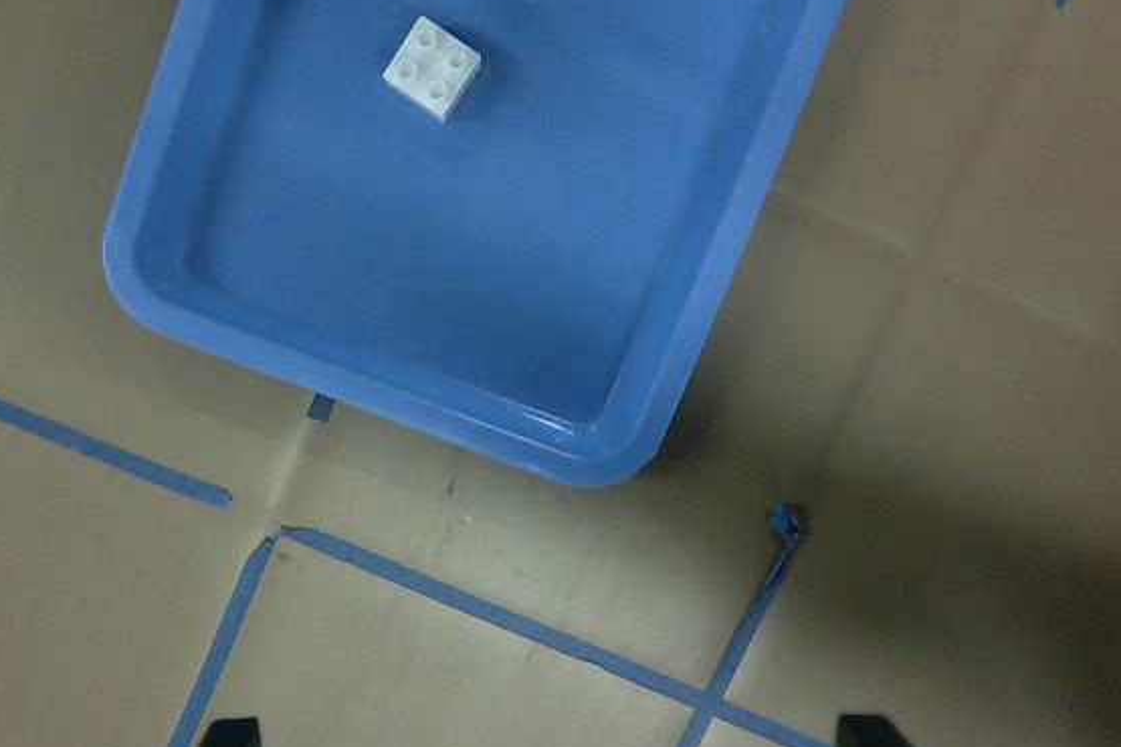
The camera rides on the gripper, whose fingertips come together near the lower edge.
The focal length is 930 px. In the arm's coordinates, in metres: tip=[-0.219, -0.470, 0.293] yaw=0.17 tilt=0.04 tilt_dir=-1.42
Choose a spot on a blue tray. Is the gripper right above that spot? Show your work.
Blue tray: pixel (499, 277)
Going straight down, the gripper lands at: (508, 434)
Offset right in the picture ≈ -0.003 m
Offset up in the picture ≈ 0.070 m
Picture right, in the arm's axes = (cos(yaw), sin(yaw)) = (cos(0.17), sin(0.17)) = (0.986, 0.169)
Picture up, in the arm's axes = (-sin(yaw), cos(yaw)) = (-0.169, 0.986)
Move = offset right × picture right + offset up × picture up = -0.003 × (0.986, 0.169) + 0.070 × (-0.169, 0.986) = (-0.015, 0.069) m
Goal = tip + move = (-0.219, -0.470) + (-0.015, 0.069) = (-0.234, -0.401) m
Distance to move = √((-0.015)² + 0.069²) = 0.071 m
Lined up (within 0.02 m)? 0.071 ≥ 0.02, so no
